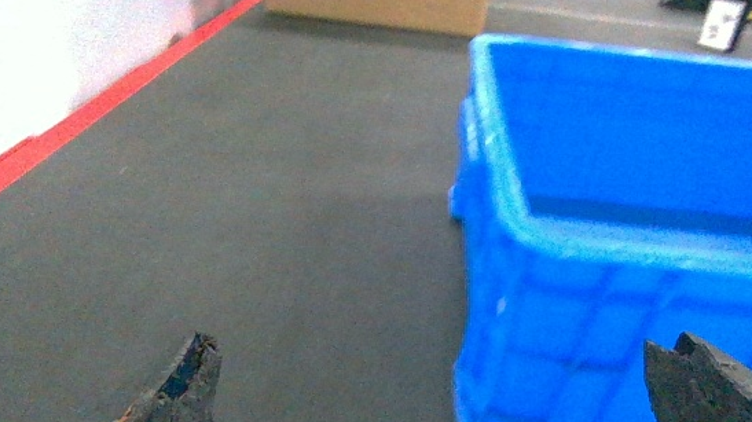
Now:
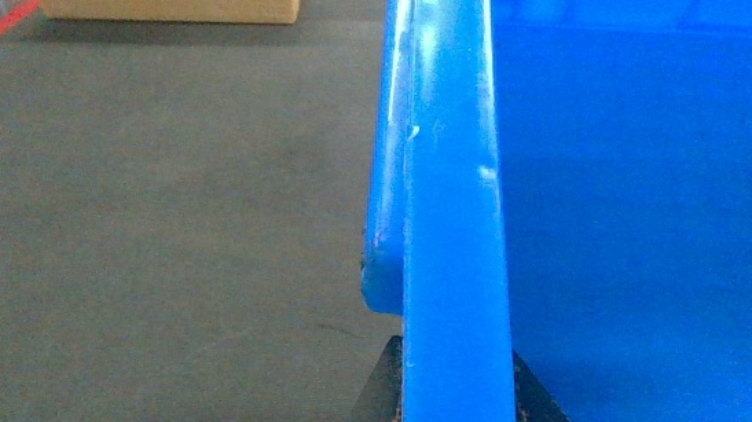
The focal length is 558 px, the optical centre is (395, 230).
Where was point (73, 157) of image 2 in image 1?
[318, 116]
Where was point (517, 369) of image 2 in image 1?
on the gripper
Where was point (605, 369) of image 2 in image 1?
out of view
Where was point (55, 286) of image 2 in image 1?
[336, 206]
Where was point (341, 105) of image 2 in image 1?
hidden
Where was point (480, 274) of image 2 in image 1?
moved
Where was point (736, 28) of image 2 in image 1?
out of view
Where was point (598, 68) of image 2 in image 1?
out of view
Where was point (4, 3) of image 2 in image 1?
out of view
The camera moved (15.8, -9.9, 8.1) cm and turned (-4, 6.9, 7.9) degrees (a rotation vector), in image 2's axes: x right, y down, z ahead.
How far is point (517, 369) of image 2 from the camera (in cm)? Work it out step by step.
In image 1: it moves with the camera, so can't triangulate
Depth by eye ≈ 8.2 cm
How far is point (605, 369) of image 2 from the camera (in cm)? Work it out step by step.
In image 1: out of view, so can't triangulate
Depth by eye ≈ 22.9 cm
